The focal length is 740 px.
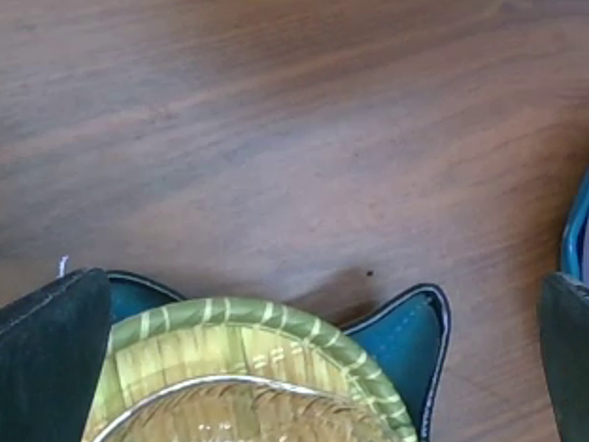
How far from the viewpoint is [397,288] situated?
1.136 feet

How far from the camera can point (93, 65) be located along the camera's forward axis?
1.025ft

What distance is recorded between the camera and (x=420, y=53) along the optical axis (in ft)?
1.154

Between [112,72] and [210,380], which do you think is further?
[112,72]

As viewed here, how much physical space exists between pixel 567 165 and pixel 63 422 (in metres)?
0.309

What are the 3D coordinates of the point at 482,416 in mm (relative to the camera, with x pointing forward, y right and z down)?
(357, 92, 95)

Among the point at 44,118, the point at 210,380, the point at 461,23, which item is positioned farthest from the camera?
the point at 461,23

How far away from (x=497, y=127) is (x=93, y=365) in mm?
269

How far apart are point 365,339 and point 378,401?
0.025 metres

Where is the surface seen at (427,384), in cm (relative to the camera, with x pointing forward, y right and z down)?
(30.4, 5.5, 6.7)

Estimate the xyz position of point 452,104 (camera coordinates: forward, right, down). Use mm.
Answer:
(355, 78, -57)

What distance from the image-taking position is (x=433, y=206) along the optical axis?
35.2 centimetres

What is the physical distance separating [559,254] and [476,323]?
0.057 metres

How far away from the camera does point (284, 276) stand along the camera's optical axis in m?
0.332

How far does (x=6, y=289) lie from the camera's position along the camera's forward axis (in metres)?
0.303

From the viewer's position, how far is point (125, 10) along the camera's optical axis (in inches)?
12.45

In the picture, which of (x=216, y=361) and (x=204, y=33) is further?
(x=204, y=33)

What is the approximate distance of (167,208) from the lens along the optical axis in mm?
319

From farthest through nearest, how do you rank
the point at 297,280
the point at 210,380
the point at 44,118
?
the point at 297,280 → the point at 44,118 → the point at 210,380

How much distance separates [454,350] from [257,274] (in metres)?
0.103

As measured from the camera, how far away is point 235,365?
278mm

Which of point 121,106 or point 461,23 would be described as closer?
point 121,106

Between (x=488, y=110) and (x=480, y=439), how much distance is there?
16.1 cm
